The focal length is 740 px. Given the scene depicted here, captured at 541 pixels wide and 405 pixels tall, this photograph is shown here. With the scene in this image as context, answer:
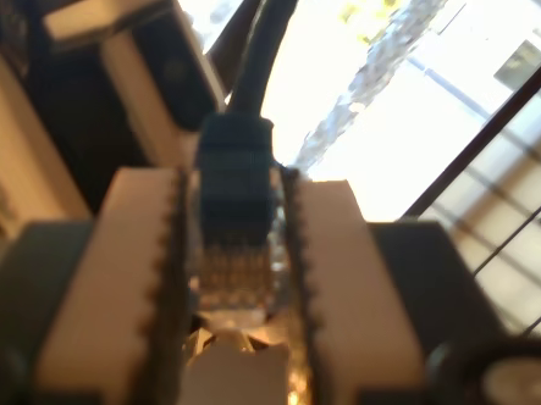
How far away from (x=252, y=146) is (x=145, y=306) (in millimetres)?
50

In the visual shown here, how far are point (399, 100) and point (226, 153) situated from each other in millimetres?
2733

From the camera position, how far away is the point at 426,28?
2.786 m

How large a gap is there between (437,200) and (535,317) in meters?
0.523

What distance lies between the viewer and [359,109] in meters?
2.833

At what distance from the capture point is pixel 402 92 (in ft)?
9.155

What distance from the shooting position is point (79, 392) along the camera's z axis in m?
0.075

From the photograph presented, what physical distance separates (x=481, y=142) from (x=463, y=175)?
0.412ft

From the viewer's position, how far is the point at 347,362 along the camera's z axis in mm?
82

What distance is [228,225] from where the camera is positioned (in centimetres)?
11.6

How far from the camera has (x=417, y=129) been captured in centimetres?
278.0

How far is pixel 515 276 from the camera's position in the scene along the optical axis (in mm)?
2572

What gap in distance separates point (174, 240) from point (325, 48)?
2.849 metres

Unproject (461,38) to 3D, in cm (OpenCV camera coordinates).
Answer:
(69.8, -60.3, 276.2)

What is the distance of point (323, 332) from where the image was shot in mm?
86

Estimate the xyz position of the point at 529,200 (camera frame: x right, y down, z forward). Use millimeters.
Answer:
(852, -6, 2496)

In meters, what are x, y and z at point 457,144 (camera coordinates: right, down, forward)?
(0.682, -0.212, 2.748)
